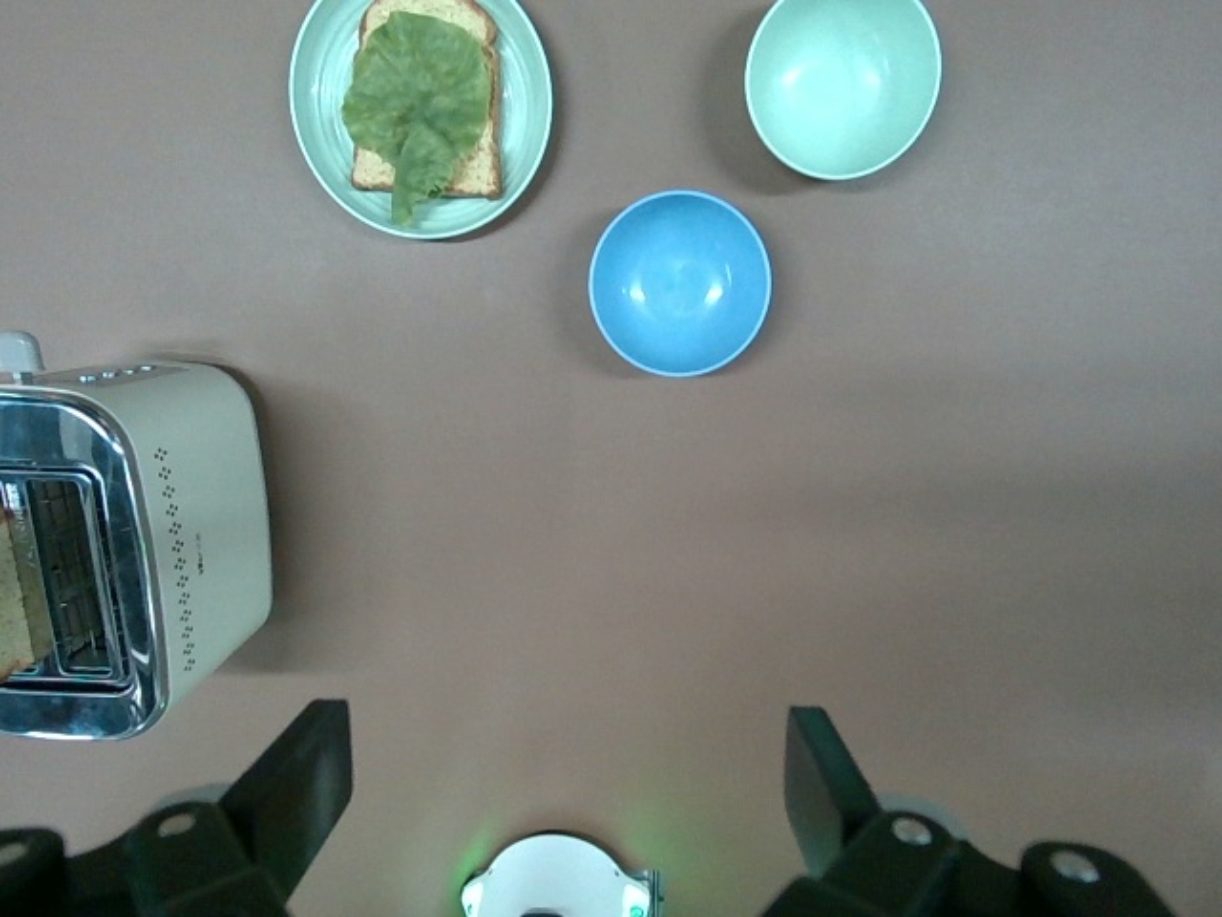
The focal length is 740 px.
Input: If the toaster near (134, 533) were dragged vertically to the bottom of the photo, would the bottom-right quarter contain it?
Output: no
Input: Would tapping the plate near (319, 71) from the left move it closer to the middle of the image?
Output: yes
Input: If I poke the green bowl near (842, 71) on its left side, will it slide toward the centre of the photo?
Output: no
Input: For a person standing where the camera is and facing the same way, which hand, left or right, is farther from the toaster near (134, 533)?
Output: right
